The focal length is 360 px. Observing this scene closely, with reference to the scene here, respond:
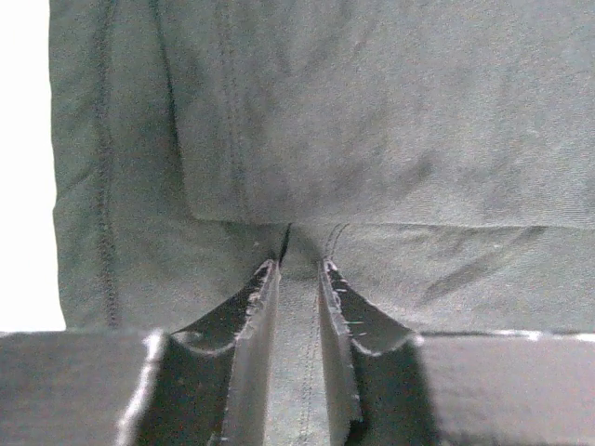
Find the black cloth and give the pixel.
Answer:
(372, 122)

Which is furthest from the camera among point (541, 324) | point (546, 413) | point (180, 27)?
point (541, 324)

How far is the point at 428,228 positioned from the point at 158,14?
4.96 inches

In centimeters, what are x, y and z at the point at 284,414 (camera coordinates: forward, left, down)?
(17.4, 0.6, 9.4)

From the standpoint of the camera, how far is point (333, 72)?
4.94 inches

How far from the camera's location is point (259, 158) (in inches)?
5.14

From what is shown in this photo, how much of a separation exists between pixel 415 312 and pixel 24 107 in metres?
0.172

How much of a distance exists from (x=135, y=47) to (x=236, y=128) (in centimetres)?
4.1

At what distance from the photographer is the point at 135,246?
0.139m

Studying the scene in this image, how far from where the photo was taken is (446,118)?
134 mm

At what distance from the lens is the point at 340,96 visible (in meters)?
0.128

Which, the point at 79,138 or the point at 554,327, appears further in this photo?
the point at 554,327

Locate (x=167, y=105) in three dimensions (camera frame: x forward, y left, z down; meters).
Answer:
(0.123, 0.045, -0.040)

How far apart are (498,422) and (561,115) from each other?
0.153m

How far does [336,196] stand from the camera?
0.453 feet

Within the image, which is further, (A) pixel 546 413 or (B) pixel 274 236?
(B) pixel 274 236

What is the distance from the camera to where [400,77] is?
0.129 metres

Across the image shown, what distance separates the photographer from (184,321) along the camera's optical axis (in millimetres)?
152
